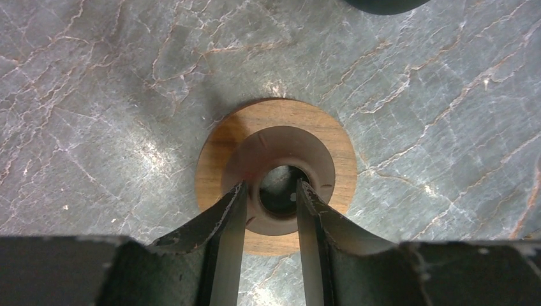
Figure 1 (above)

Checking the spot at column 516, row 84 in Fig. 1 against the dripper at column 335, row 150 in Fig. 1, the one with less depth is the dripper at column 335, row 150 in Fig. 1.
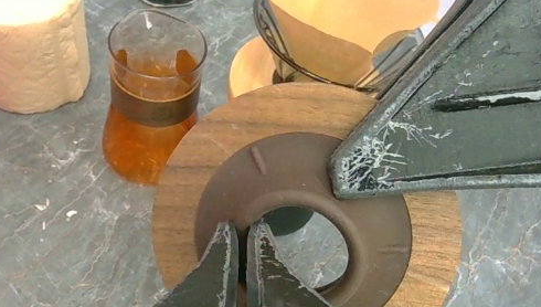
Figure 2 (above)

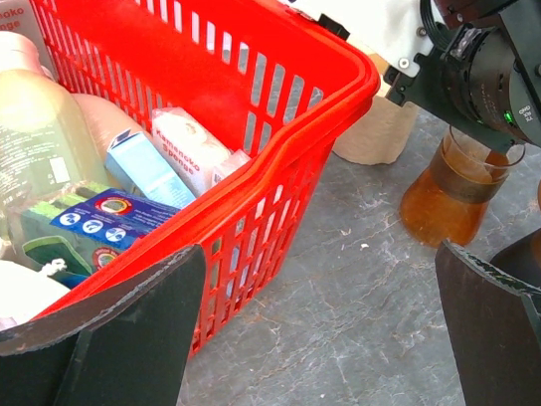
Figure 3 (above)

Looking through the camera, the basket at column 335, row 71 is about 244 millimeters away.
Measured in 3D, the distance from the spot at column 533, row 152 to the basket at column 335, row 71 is 436 millimeters.
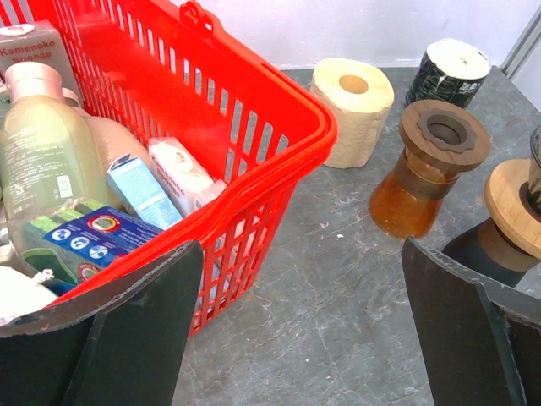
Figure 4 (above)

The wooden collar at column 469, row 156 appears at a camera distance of 355 millimeters.
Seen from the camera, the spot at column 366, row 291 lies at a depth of 411 millimeters.
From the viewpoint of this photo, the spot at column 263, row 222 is 274 millimeters away.
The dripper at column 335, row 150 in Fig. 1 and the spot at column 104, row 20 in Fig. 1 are 142 millimeters apart.
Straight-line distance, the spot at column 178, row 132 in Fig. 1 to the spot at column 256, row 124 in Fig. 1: 46 millimeters.
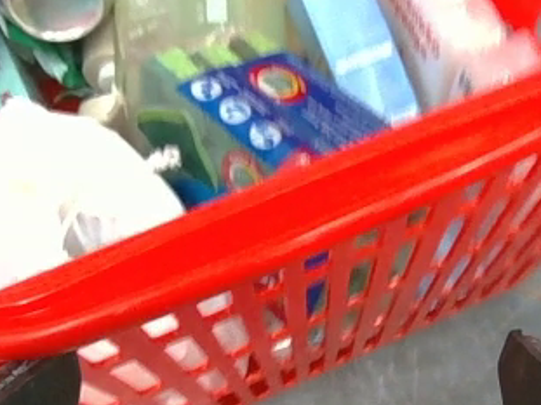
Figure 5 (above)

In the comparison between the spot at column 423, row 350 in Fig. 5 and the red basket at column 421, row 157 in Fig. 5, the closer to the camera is the red basket at column 421, row 157 in Fig. 5.
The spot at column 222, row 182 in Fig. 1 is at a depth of 157 millimeters.
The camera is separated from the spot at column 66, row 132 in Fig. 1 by 147 millimeters.
